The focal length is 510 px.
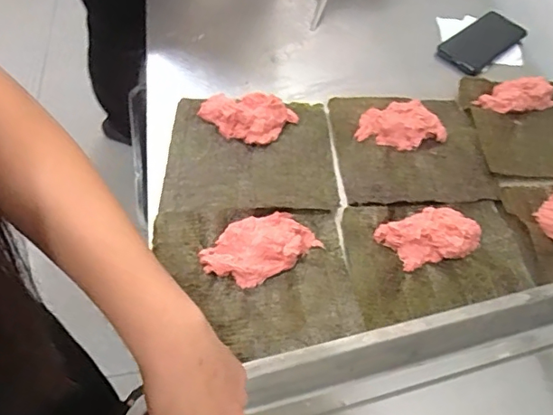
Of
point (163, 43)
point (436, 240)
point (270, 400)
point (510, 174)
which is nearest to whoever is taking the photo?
point (270, 400)

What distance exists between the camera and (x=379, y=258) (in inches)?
21.30

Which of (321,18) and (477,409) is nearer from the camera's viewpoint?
(477,409)

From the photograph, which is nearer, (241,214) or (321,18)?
(241,214)

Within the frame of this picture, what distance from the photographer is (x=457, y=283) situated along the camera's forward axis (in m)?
0.54

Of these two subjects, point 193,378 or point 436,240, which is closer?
point 193,378

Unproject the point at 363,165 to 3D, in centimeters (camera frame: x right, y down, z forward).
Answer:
(10.9, -5.3, 62.7)

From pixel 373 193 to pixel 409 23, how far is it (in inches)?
15.28

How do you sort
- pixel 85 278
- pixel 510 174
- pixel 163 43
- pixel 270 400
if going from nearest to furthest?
1. pixel 85 278
2. pixel 270 400
3. pixel 510 174
4. pixel 163 43

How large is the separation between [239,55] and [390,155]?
0.28m

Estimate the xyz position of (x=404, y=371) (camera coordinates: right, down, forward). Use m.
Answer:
(0.119, 0.151, 0.476)

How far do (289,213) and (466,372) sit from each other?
239 millimetres

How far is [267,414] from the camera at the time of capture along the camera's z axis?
1.497 feet

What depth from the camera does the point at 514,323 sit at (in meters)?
0.49

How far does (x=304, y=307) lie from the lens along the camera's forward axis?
0.52 meters

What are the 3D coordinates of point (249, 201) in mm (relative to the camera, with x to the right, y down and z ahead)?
(-29, -8, 579)

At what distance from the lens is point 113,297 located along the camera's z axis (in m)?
0.33

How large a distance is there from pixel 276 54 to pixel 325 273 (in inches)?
14.47

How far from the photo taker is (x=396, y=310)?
0.51 metres

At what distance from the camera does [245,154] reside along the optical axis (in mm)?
623

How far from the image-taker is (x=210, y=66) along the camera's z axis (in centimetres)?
72.7

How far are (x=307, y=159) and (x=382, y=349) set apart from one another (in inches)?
10.11

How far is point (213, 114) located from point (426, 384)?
0.39 m
